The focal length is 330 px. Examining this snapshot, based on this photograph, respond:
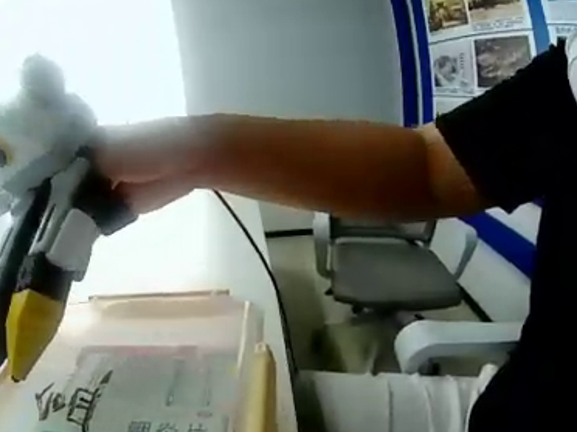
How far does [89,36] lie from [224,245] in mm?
2371

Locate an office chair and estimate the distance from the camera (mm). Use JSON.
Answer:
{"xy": [393, 277], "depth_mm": 1101}

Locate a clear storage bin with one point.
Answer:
(207,316)

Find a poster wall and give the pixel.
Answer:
[486, 22]

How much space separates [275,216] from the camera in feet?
8.118

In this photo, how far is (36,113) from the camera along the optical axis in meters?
0.139

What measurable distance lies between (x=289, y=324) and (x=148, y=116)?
171.8 cm

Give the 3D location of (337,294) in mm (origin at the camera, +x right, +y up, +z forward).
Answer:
(162, -250, 1036)

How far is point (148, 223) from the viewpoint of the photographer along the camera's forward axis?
25.95 inches

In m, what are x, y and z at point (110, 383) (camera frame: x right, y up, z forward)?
(-0.091, -0.084, 0.135)

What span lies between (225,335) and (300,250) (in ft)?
6.931

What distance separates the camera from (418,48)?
1.766 m

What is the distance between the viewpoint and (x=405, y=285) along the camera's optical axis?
105.4 centimetres

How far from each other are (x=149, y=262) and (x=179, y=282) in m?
0.098

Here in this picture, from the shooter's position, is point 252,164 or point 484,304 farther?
point 484,304

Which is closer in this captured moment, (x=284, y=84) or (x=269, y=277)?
(x=269, y=277)

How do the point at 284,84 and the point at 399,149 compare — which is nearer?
the point at 399,149

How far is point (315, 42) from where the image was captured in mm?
2082

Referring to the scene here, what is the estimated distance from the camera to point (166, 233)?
1.943 feet

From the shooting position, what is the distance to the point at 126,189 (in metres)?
0.205
